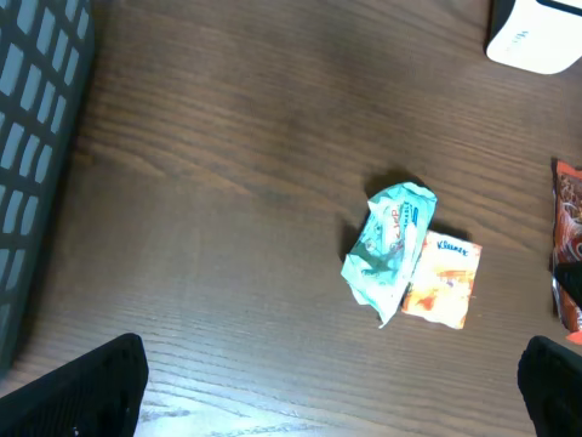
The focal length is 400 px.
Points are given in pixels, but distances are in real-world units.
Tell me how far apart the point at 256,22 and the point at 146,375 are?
34.6 centimetres

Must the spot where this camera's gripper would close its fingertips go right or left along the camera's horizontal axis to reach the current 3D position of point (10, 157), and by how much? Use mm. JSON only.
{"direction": "left", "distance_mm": 170}

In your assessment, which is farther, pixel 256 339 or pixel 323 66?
pixel 323 66

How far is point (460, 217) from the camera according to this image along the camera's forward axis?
363 mm

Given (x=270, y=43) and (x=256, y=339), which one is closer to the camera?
(x=256, y=339)

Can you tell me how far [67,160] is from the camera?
343 millimetres

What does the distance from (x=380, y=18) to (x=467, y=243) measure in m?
0.235

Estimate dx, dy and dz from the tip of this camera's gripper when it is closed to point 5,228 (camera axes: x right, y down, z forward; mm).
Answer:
(-179, -28, 158)

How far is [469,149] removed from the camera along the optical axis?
0.373 m

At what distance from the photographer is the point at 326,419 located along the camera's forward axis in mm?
333

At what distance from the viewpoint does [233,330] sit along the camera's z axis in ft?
1.102

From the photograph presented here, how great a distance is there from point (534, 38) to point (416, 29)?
110mm

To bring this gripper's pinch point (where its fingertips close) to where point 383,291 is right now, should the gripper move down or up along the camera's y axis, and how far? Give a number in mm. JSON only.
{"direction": "down", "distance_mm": 24}

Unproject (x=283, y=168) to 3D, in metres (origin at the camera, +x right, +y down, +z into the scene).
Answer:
(-0.006, -0.045, 0.356)

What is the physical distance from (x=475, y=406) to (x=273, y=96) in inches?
13.33

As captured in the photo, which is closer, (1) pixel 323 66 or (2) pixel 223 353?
(2) pixel 223 353

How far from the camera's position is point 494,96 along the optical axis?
382 mm

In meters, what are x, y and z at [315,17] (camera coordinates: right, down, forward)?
(0.024, -0.193, 0.376)

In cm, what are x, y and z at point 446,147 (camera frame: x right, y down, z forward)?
(15.2, -6.9, 37.1)

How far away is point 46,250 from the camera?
0.333 m

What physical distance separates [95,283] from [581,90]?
0.510 meters

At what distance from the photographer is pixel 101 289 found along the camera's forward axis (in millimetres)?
332

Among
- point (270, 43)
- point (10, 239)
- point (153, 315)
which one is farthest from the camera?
point (270, 43)

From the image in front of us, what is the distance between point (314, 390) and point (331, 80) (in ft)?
0.916

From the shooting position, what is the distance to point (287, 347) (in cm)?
33.7

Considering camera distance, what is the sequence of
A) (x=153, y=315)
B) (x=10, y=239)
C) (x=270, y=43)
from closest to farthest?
(x=10, y=239) → (x=153, y=315) → (x=270, y=43)

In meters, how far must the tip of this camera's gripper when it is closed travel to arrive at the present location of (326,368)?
0.262
